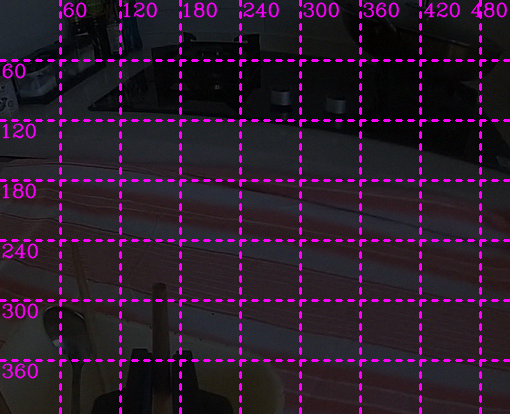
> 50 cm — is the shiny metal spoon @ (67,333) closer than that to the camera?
Yes.
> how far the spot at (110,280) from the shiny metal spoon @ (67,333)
Roughly 19.0 cm.
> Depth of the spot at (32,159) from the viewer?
Roughly 57.9 cm.
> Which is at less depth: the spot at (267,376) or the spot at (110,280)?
The spot at (267,376).
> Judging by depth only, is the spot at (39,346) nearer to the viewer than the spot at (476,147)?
Yes.
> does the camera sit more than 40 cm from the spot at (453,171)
Yes.
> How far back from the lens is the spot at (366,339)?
Roughly 34.4 cm.
